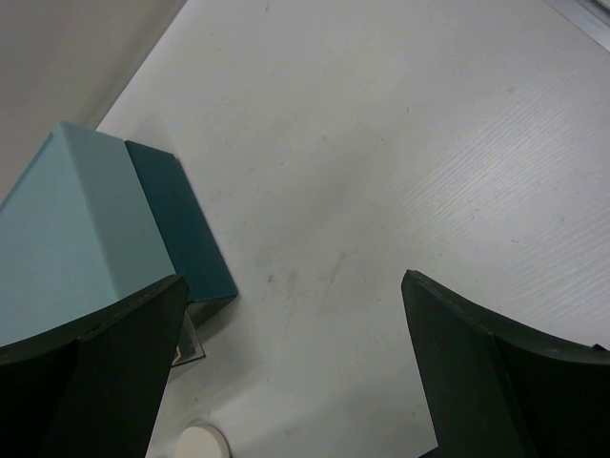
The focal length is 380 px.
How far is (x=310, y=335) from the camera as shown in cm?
41.2

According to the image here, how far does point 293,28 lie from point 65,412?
0.48 metres

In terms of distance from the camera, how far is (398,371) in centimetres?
36.1

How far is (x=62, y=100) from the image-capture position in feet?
2.06

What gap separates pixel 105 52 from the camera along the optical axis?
0.60 metres

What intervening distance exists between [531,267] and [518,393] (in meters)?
0.28

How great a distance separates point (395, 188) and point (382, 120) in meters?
0.07

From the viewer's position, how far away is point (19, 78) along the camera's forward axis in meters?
0.56

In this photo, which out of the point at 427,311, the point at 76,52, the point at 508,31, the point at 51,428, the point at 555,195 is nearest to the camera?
the point at 51,428

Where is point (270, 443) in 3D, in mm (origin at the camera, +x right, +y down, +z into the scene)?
(-42, 243, 429)

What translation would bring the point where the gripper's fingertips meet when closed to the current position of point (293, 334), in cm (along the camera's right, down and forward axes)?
(-1.0, 9.6, 27.5)

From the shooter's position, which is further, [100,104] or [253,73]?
[100,104]

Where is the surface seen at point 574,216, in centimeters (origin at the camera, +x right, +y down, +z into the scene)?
(21.5, -1.3, 29.9)

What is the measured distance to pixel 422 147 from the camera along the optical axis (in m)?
0.36

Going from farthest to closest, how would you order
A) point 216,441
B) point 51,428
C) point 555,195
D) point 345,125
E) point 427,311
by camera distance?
point 216,441 → point 345,125 → point 555,195 → point 427,311 → point 51,428

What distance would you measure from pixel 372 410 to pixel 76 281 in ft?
1.04

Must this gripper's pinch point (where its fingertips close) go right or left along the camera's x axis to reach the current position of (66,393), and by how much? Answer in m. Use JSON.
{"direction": "left", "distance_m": 0.043}

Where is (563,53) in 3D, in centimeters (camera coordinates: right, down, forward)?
(21.5, -14.9, 31.1)

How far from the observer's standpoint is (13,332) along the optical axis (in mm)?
425

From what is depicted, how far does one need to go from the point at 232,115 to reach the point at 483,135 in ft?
1.01

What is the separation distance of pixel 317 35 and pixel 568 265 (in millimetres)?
351

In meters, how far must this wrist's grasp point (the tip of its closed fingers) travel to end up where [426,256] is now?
0.24

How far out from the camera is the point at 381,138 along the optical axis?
1.271 ft

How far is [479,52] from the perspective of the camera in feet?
1.13

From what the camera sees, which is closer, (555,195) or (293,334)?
(555,195)

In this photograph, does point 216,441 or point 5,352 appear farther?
point 216,441

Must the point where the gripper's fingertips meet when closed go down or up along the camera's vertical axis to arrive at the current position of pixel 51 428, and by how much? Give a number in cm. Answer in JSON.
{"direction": "down", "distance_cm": 1.8}
